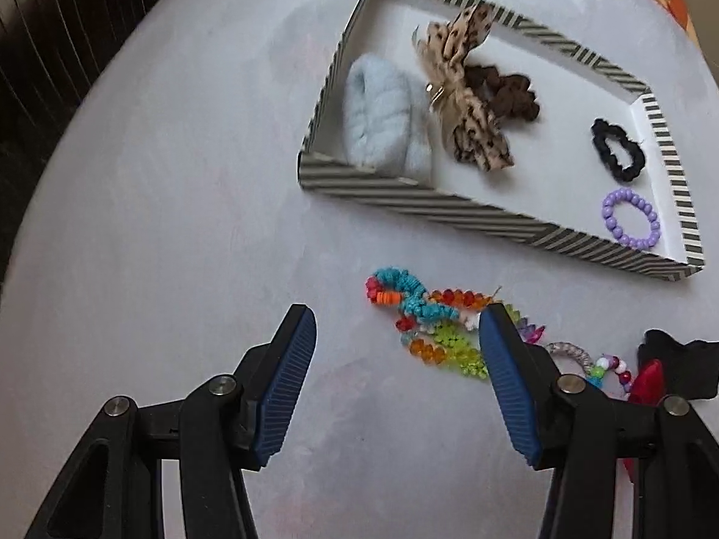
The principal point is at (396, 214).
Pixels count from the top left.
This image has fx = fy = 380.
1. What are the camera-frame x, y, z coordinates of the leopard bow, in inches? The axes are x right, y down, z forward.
(1.8, -3.8, 10.2)
